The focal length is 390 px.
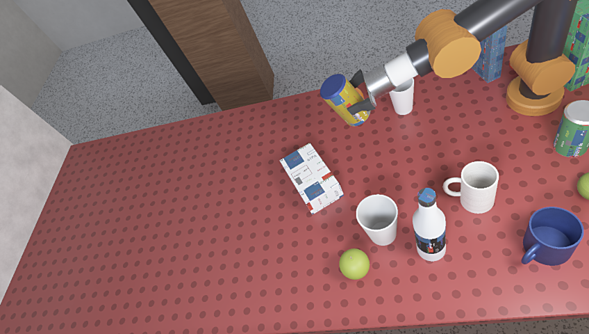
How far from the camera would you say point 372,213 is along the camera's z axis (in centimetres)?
89.6

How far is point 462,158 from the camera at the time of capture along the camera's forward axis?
3.137ft

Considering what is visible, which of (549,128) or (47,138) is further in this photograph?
(47,138)

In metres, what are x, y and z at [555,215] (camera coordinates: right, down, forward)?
(0.510, 0.094, 0.763)

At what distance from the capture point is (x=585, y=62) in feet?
2.95

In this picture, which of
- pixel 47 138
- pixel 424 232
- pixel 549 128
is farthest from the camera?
pixel 47 138

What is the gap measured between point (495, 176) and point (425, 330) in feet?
2.68

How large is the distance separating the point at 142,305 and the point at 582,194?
3.431ft

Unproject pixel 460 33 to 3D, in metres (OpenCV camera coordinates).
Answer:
(0.308, -0.248, 0.725)

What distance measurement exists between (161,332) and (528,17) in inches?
90.06

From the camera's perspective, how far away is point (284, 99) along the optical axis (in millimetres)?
1279

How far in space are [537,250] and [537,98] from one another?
0.40 m

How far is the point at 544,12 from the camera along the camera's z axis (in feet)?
2.54

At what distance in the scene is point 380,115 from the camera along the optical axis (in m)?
1.11

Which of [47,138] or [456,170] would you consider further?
[47,138]

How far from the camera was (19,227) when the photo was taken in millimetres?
1254

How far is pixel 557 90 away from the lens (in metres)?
0.94

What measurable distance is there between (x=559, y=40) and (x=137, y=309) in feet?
3.79

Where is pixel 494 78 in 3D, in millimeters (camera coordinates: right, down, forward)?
(540, -239, 1055)

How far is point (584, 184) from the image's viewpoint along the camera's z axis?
2.585 feet

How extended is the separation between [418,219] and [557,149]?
16.35 inches

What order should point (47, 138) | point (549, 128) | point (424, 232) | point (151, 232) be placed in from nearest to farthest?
point (424, 232)
point (549, 128)
point (151, 232)
point (47, 138)

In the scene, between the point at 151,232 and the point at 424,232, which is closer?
the point at 424,232
